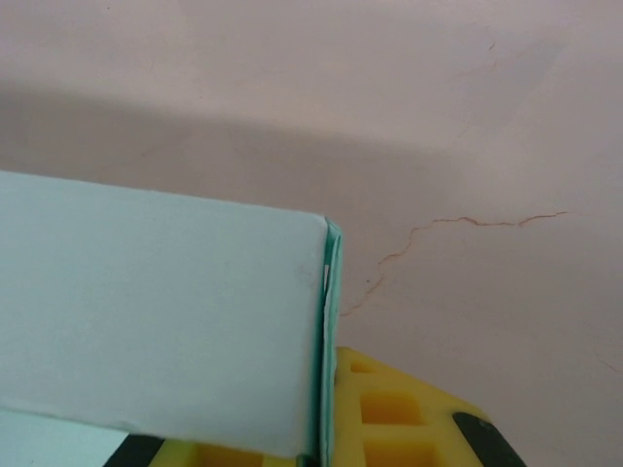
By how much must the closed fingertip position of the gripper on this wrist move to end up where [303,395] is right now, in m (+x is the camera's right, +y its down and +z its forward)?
(-0.002, -0.008, -0.034)

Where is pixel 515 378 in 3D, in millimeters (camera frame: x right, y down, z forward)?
(82, 58, 152)

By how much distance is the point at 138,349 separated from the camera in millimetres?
63

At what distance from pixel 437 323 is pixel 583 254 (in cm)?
7.5

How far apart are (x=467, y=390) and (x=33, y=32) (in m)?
0.29

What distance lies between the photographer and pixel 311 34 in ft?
0.70

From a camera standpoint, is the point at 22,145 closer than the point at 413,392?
No

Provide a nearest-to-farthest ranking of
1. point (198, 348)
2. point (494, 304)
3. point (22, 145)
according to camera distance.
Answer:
point (198, 348), point (494, 304), point (22, 145)

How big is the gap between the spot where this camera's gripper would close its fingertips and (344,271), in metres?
0.08

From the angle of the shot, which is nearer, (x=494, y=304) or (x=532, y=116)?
(x=494, y=304)

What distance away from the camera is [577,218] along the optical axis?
0.17m

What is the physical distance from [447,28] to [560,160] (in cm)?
9.6

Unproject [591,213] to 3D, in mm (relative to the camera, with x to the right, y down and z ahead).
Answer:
(130, -9, 175)

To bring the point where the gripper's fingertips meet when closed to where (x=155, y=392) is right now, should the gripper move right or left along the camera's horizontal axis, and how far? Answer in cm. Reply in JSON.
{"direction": "left", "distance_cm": 2.6}

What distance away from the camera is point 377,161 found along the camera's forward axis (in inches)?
7.29

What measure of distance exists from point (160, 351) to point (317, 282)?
0.094 feet

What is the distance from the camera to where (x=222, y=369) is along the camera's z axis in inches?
2.39

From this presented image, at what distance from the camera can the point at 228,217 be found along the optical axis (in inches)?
2.88

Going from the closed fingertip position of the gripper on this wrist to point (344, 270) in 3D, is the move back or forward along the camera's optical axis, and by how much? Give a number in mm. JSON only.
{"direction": "forward", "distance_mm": 73}

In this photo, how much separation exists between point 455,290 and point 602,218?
0.261 ft

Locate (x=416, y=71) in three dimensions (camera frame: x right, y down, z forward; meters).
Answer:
(0.057, -0.087, 0.203)

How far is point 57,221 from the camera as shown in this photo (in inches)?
2.95

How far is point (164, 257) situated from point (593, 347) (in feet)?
0.56

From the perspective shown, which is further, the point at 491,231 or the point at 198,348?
the point at 491,231

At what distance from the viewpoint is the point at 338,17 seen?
0.711 feet

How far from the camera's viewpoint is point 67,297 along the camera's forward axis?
0.07m

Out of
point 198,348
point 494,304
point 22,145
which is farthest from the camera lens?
point 22,145
